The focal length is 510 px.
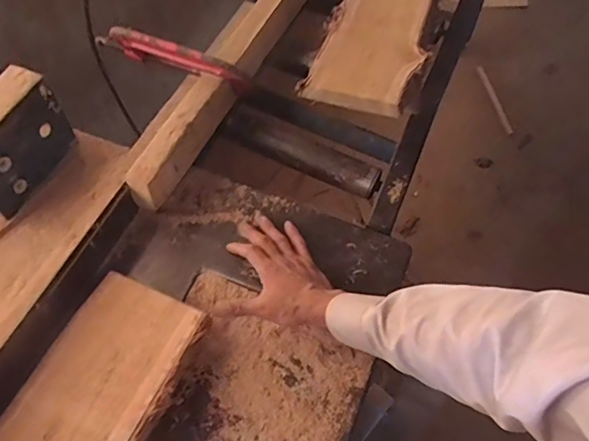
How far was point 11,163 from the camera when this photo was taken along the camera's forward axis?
2.389 ft

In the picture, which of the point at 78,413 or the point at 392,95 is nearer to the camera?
the point at 78,413

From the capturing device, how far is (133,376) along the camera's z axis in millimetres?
617

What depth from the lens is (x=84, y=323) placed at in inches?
25.95

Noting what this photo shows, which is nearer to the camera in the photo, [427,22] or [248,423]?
[248,423]

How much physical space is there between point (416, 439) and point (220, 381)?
0.90 metres

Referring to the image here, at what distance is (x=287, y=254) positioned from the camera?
720 millimetres

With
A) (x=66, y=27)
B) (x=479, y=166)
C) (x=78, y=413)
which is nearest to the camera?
(x=78, y=413)

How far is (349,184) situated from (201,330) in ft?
1.13

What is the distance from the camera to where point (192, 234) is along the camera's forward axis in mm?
766

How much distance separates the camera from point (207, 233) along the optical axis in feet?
2.51

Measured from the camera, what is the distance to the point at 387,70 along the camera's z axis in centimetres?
87.5

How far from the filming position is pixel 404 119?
2.960 feet

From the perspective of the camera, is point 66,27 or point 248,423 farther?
point 66,27

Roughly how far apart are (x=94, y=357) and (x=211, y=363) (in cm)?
15.0

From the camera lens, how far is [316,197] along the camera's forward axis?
4.377 ft

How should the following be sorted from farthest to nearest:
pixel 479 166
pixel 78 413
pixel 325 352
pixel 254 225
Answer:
pixel 479 166 → pixel 254 225 → pixel 325 352 → pixel 78 413

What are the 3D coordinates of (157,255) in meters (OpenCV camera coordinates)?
(-0.202, 0.051, 0.749)

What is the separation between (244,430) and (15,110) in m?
0.55

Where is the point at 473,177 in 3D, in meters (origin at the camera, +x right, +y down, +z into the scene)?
(0.698, -0.167, 1.996)

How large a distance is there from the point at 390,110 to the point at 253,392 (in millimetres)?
479

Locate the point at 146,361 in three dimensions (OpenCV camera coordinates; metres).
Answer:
(-0.182, 0.174, 0.624)

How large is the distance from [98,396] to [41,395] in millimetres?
74
